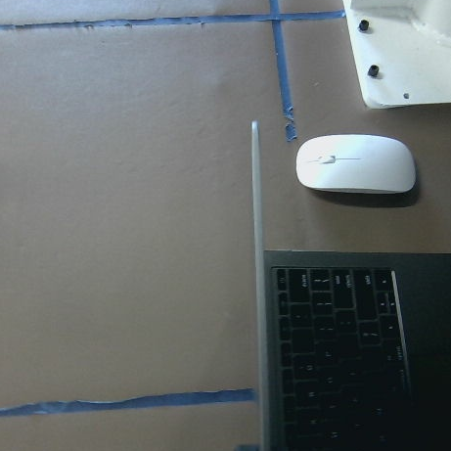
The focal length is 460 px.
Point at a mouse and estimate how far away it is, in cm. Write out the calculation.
Position in the image: (336, 163)
Opposite edges: (296, 161), (414, 165)
Size in pixels = √((414 - 296)² + (165 - 161)²) = 118 px
Physical size ≈ 11.1 cm
Depth = focal length × physical size / size in pixels = 460 × 11.1 / 118 = 43.3 cm
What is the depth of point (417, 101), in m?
0.47
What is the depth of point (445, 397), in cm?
36.1
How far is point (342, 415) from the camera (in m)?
0.35
